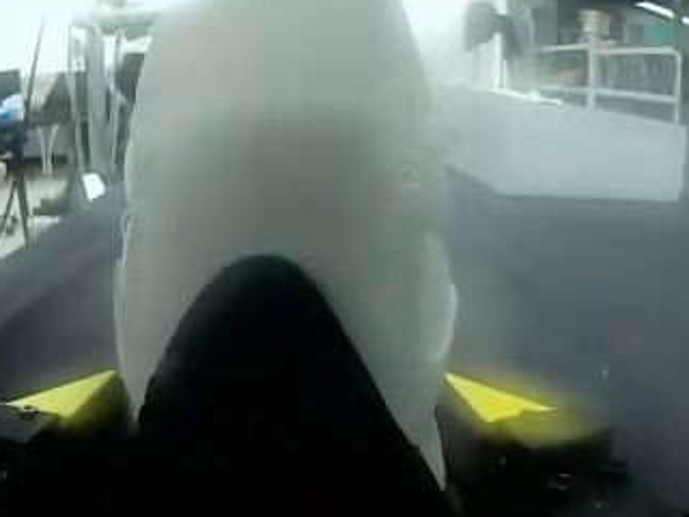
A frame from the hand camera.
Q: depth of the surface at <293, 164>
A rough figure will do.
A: 3 in
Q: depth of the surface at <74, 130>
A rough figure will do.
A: 76 in
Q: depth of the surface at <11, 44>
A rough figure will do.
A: 130 in
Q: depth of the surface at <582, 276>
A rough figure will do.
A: 10 in
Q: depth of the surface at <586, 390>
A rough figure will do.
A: 6 in
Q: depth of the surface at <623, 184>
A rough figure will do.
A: 18 in
